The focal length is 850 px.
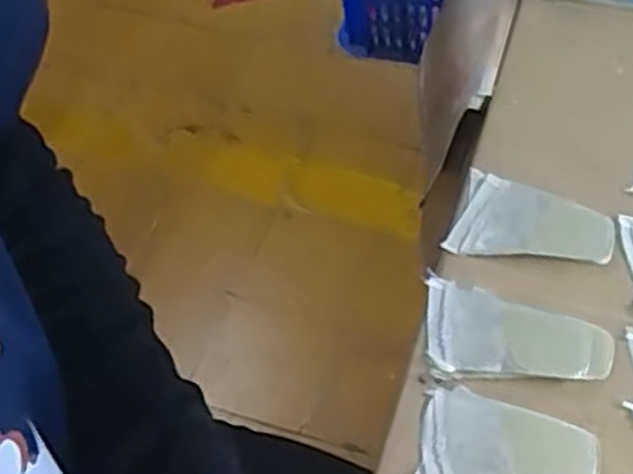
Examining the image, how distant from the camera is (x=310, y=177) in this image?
145.2 cm

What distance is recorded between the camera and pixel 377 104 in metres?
1.48

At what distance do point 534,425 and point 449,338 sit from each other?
0.230ft

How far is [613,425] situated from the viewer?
1.442ft

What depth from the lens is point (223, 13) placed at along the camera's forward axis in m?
1.66

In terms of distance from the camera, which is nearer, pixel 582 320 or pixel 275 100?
pixel 582 320

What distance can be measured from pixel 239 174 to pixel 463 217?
0.99m

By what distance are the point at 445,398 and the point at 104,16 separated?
141.3cm

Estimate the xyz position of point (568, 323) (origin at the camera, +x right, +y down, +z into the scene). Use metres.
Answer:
(0.144, 0.049, 0.472)

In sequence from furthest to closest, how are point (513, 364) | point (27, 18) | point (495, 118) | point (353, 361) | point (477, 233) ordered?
1. point (353, 361)
2. point (495, 118)
3. point (477, 233)
4. point (513, 364)
5. point (27, 18)

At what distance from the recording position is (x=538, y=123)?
1.880 feet

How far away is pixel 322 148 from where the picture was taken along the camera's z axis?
58.16 inches

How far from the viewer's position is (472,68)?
0.62 m

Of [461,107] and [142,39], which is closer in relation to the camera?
[461,107]

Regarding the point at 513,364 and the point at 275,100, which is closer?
the point at 513,364

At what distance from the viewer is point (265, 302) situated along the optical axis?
1.40m

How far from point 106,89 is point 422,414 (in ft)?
4.29

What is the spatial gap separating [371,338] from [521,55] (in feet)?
2.50

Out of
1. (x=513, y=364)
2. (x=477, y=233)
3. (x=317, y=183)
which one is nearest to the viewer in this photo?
(x=513, y=364)

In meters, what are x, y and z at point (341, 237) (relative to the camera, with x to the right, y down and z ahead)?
(0.042, 0.000, 1.391)

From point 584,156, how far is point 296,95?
1.03 meters

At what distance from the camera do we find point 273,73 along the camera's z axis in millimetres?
1574

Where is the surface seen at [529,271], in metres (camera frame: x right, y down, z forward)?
(0.128, 0.021, 0.500)
